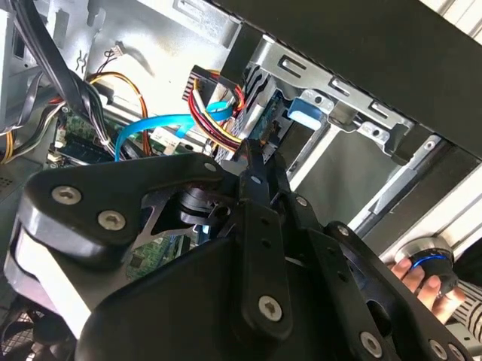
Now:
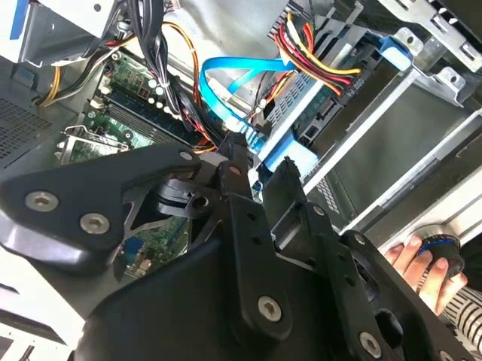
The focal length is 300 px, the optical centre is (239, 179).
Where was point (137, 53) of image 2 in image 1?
hidden
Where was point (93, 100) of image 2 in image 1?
[50, 153]
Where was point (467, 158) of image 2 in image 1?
[403, 213]
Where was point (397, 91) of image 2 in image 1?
[319, 147]
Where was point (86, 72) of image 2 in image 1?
[41, 126]
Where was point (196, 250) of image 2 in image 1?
on the gripper
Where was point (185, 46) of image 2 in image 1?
[132, 92]
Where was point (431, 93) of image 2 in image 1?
hidden
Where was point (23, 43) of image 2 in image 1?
out of view
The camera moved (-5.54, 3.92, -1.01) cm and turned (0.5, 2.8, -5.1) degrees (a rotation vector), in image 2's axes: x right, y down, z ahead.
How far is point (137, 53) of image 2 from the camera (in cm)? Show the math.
Match in image 1: hidden, so can't triangulate
Depth ≈ 29.7 cm
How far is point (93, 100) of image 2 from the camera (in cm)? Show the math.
Match in image 1: (50, 153)
Lens distortion: small
Without the rotation = (50, 153) rotated by (-0.5, -2.8, 5.1) degrees = (32, 137)
Shift in x = 32 - 93 = -61 px
Pixels from centre = 32 - 239 = -207 px
Depth = (focal length × move right - pixels from centre × move ahead) / shift = (300 × (-5.54) - (-207) × (-1.01)) / (-61) = (-1662 - 209.07) / (-61) = -1871.07 / (-61) = 30.7 cm
